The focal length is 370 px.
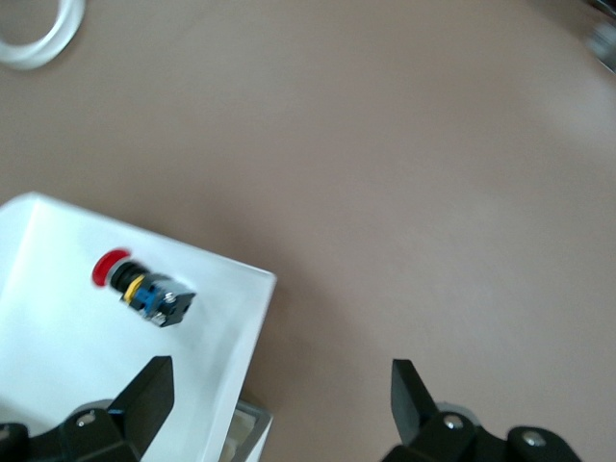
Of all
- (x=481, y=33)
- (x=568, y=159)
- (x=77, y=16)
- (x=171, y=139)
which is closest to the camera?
(x=568, y=159)

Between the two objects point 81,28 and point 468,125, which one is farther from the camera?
point 81,28

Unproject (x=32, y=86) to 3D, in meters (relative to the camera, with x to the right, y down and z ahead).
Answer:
(-0.418, -0.220, 0.554)

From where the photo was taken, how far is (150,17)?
53.1 centimetres

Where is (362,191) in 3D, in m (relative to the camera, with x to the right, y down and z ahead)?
(0.063, -0.051, 0.456)

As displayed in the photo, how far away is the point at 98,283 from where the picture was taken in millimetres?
317

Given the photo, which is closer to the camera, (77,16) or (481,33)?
(481,33)

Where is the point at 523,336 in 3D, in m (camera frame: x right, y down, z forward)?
(0.235, 0.115, 0.409)

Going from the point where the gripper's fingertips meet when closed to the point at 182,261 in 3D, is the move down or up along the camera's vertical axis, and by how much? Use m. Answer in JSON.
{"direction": "up", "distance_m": 0.034}

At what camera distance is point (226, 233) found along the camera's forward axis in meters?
0.481

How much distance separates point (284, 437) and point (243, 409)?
0.060 m

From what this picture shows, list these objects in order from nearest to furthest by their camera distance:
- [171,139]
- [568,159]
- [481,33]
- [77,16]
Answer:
[568,159] → [481,33] → [171,139] → [77,16]

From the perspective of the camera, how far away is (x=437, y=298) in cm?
42.9

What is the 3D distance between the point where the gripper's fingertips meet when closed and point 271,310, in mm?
301

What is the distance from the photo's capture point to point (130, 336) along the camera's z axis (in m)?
0.336

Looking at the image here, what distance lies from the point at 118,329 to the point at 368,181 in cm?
31.2

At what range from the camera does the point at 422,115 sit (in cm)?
45.2

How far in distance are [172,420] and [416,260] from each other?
0.300 metres

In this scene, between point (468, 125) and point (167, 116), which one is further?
point (167, 116)

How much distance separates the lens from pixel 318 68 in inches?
18.94

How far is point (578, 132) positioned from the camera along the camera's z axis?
1.379 ft

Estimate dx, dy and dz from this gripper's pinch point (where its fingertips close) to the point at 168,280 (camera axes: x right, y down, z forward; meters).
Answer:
(-0.112, -0.018, 0.158)

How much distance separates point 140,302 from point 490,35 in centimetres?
48.6

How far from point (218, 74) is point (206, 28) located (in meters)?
0.072

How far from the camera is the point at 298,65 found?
1.594 feet

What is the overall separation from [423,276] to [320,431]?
219 mm

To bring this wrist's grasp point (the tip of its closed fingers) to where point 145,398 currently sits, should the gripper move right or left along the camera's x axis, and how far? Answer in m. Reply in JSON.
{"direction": "left", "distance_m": 0.045}
